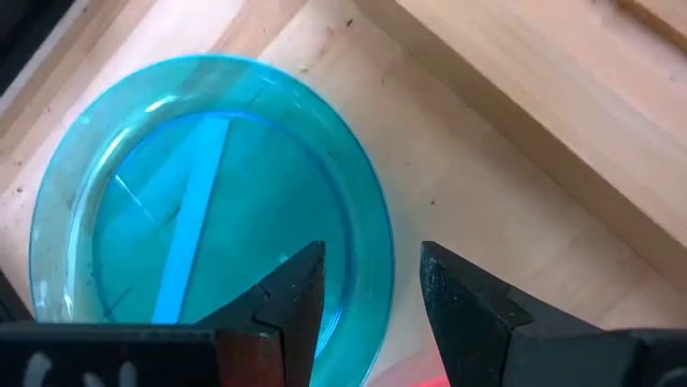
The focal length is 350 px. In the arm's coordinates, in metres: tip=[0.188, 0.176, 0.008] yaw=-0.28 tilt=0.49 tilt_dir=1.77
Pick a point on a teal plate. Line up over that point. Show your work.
Teal plate: pixel (210, 165)
Spot straight below the gripper: (385, 253)
Offset right in the picture ≈ -0.071 m
Offset up in the picture ≈ 0.035 m
Picture right, in the arm's axes = (cos(yaw), sin(yaw)) = (cos(-0.28), sin(-0.28)) = (0.961, -0.276)
Picture up, in the arm's axes = (-sin(yaw), cos(yaw)) = (0.276, 0.961)
Move = offset right × picture right + offset up × picture up = -0.071 × (0.961, -0.276) + 0.035 × (0.276, 0.961) = (-0.059, 0.053) m
Target = tip + move = (0.188, 0.176) + (-0.059, 0.053) = (0.129, 0.229) m
Length of the move = √((-0.059)² + 0.053²) = 0.079 m
Already lined up (within 0.02 m)? 0.079 ≥ 0.02, so no
